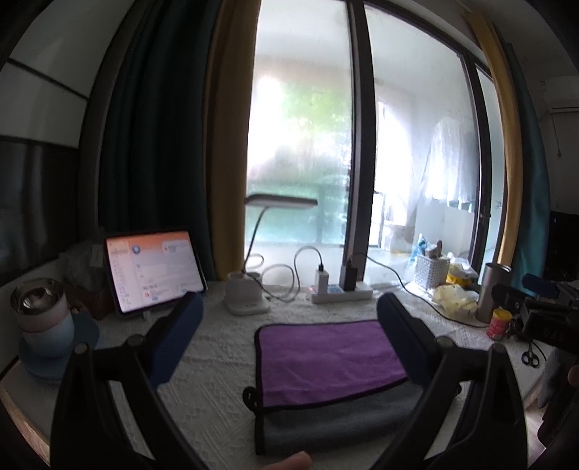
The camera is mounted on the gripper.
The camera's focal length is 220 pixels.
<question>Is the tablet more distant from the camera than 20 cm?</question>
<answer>Yes</answer>
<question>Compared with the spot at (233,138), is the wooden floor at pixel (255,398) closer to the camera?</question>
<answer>I don't see a wooden floor.</answer>
